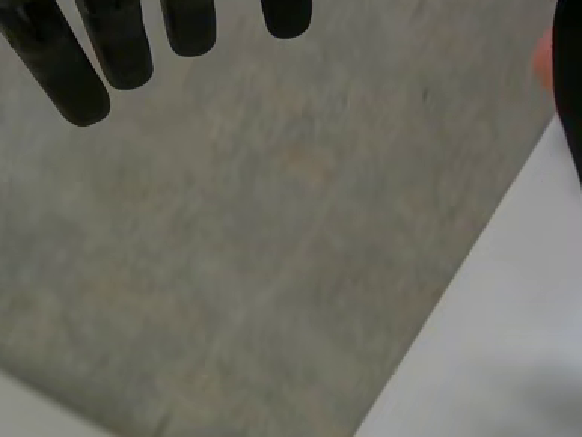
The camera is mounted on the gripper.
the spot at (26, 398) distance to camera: 16.2 inches.
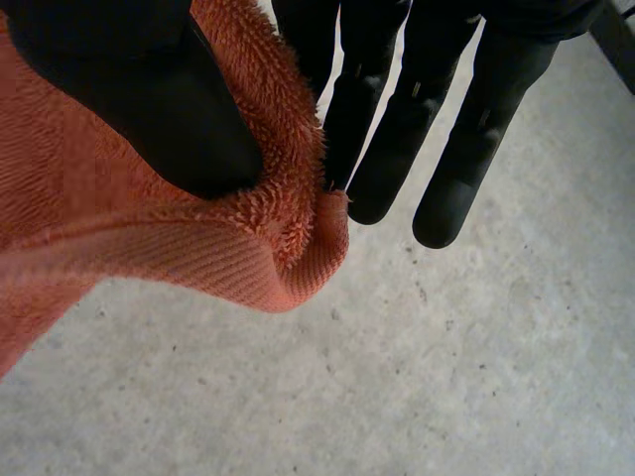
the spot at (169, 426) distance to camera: 19.4 inches.
